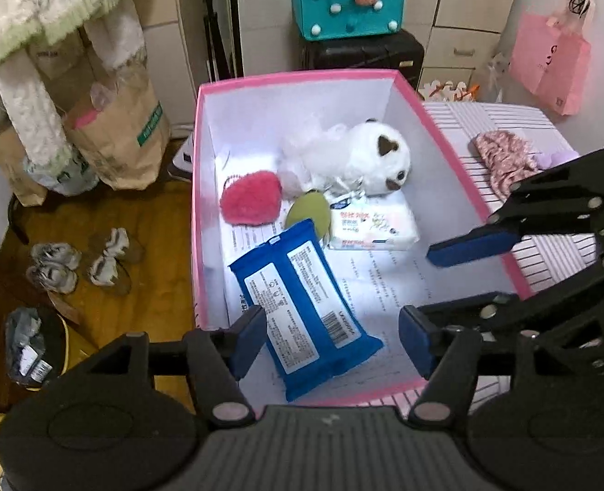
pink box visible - True
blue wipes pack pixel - [303, 298]
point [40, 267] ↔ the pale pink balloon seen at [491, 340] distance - Not in frame
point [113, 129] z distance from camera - 82.7 cm
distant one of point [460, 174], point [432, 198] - Point [432, 198]
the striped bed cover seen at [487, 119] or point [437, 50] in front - The striped bed cover seen at [487, 119]
